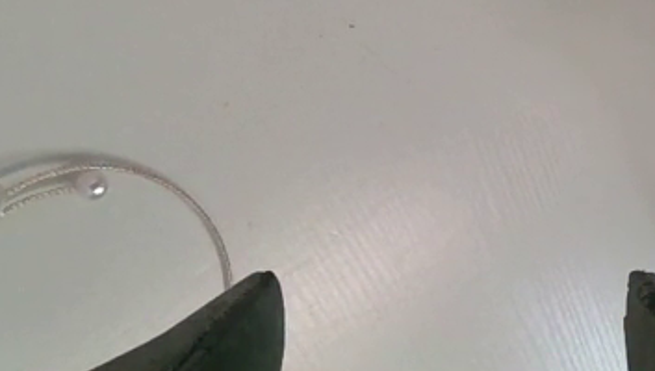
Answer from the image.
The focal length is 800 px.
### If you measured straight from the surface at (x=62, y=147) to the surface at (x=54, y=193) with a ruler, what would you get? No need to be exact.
17 millimeters

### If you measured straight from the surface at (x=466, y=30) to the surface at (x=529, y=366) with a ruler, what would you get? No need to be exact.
188 millimeters

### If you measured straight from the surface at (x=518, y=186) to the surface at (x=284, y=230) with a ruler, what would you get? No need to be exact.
135 millimeters

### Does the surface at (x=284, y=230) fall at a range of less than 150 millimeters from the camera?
no

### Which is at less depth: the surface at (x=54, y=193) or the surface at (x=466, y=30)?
the surface at (x=54, y=193)

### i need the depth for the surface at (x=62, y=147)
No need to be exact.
305 millimeters

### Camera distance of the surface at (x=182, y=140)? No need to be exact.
325 millimeters

